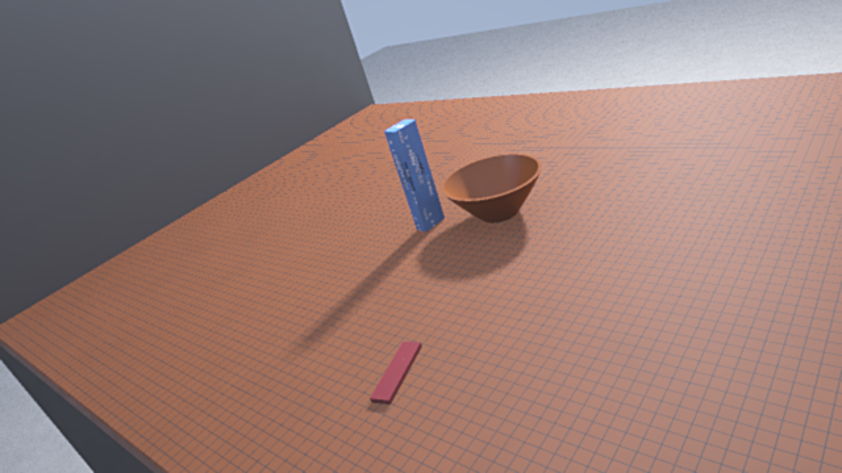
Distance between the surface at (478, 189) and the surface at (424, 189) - 71 mm
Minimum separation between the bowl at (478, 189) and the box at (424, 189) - 11 mm
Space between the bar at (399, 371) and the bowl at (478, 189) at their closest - 181 mm
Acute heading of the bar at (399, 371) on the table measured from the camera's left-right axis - 67°
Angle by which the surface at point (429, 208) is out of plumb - 0°
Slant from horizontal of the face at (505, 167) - 56°
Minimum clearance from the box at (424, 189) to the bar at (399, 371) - 207 mm
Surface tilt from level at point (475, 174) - 56°
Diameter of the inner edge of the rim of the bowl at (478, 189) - 111 mm
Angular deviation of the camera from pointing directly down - 63°
